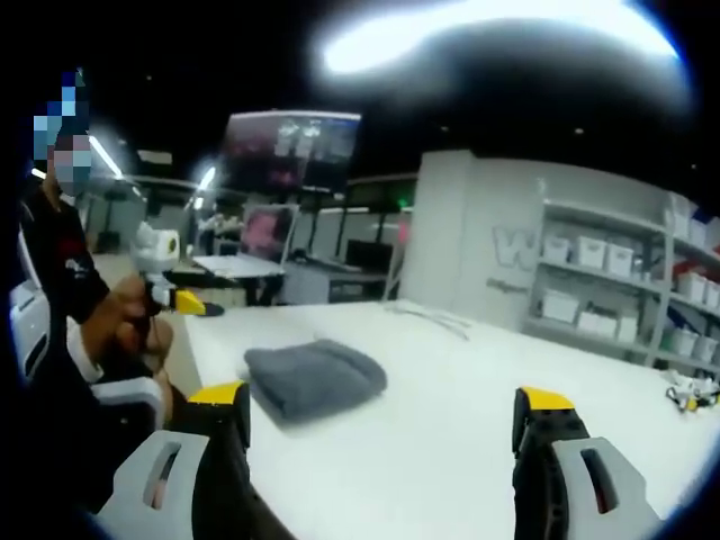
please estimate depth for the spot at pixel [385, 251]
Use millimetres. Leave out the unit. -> 3394
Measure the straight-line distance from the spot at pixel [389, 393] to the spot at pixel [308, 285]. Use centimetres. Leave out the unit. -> 233.1
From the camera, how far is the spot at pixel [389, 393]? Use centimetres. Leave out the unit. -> 41.2
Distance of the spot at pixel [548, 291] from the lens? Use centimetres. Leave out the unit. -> 190.3
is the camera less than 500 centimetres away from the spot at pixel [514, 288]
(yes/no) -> Yes
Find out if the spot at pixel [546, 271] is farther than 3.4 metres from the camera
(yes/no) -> No
